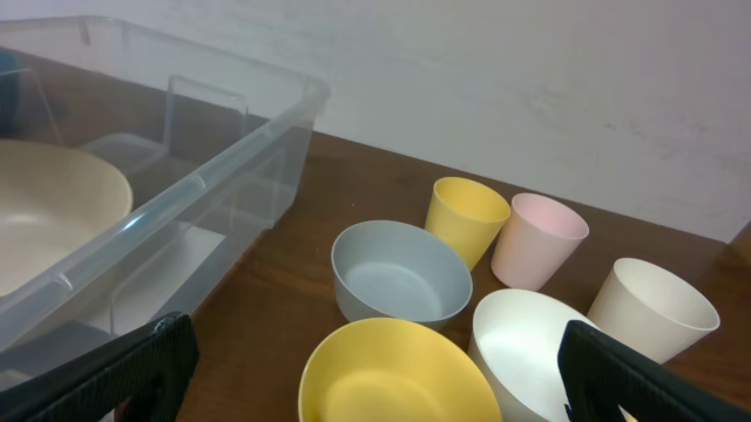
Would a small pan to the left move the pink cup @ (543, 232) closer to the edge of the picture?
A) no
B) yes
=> B)
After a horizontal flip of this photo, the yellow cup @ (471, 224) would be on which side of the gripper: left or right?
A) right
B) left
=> B)
